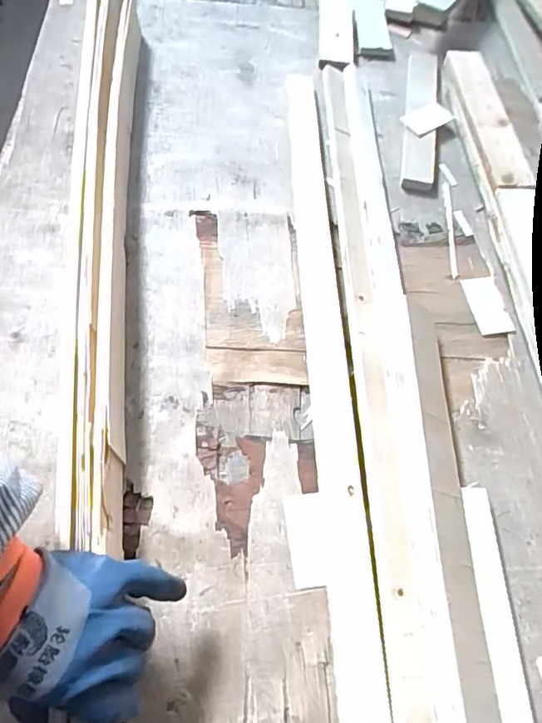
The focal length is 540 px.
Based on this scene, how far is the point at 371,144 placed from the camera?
0.679 meters

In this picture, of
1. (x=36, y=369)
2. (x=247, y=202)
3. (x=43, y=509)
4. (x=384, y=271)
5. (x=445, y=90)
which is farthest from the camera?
(x=445, y=90)

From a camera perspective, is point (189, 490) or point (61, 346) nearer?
point (189, 490)

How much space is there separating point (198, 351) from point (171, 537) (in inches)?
7.20

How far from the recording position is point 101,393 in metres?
0.462

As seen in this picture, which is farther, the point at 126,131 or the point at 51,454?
the point at 126,131

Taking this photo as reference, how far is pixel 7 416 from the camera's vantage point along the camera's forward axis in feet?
1.630

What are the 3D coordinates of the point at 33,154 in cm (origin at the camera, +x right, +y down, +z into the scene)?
(-28.7, -25.1, 65.4)

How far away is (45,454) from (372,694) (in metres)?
0.336

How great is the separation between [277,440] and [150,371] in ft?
0.472

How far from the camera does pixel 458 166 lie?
68.9 cm

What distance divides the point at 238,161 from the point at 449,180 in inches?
10.43

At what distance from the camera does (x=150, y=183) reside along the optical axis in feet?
2.109

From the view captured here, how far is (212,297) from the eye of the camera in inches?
22.58

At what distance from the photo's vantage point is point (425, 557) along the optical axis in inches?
16.92

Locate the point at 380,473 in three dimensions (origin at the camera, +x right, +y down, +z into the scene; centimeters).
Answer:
(9.8, 10.0, 48.3)

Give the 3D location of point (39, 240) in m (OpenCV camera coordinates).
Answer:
(-0.257, -0.134, 0.600)

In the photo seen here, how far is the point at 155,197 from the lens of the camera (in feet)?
2.072

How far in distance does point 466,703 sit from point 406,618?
6.5cm

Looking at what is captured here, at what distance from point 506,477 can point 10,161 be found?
65.3cm

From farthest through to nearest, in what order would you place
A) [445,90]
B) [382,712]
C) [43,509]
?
1. [445,90]
2. [43,509]
3. [382,712]

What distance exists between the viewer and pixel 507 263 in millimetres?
584
